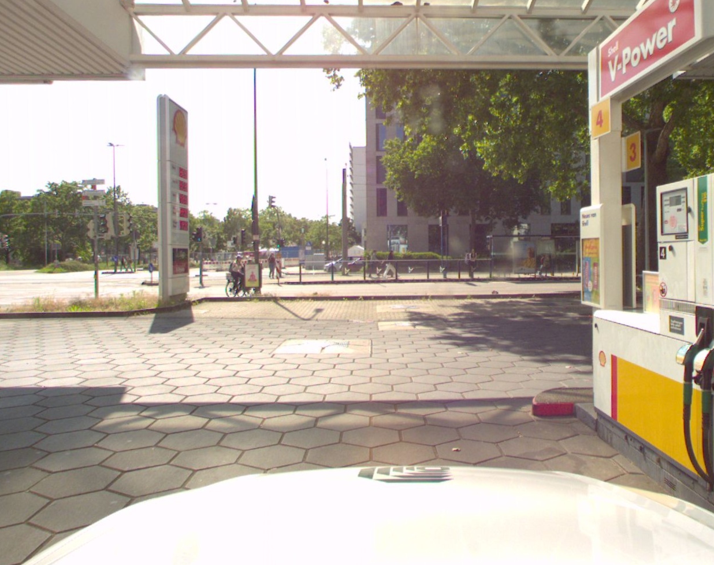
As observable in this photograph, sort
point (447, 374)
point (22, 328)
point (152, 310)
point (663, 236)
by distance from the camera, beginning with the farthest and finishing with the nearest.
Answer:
point (152, 310), point (22, 328), point (447, 374), point (663, 236)

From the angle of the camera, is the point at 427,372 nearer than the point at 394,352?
Yes

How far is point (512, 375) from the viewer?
702 cm

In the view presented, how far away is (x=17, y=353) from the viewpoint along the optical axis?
9.42 metres

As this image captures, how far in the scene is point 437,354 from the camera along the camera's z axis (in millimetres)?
8650

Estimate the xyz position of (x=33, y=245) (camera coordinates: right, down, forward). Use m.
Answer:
(-42.68, -5.08, 77.77)

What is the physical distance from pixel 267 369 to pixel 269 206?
1648 inches

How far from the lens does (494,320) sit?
508 inches

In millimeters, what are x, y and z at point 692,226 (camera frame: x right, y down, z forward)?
(1914, -315, 3039)

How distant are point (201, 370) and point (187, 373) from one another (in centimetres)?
31

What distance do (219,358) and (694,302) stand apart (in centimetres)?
678

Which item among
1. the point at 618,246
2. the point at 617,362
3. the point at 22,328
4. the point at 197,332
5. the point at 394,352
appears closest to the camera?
the point at 617,362

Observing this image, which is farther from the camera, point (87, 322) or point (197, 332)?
point (87, 322)

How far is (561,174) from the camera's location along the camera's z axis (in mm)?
26861

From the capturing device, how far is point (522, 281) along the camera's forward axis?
3030 cm

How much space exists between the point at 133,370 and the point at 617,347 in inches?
240

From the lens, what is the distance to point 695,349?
2952mm

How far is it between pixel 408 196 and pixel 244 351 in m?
49.1

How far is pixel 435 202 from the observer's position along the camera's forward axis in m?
57.3

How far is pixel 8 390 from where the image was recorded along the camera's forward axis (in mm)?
6767

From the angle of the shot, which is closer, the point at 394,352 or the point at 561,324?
the point at 394,352

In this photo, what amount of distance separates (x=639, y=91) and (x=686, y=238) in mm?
1853

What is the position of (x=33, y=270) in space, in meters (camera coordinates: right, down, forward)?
(-40.68, -1.73, 74.24)
